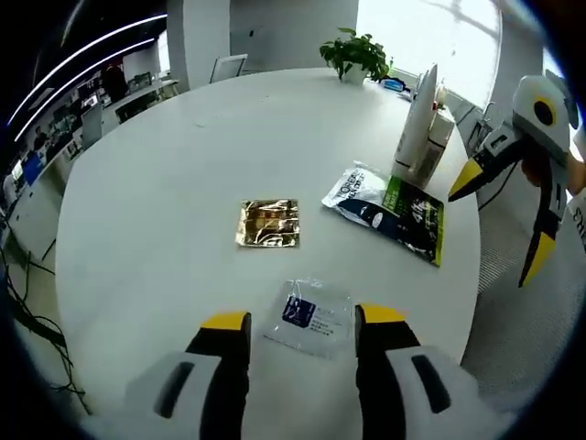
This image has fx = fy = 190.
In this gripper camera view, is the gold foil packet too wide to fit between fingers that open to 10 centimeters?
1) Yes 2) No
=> 2
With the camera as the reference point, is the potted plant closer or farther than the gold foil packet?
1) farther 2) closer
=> 1
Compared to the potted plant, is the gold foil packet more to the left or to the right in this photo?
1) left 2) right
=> 1
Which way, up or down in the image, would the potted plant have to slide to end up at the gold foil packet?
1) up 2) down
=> 2
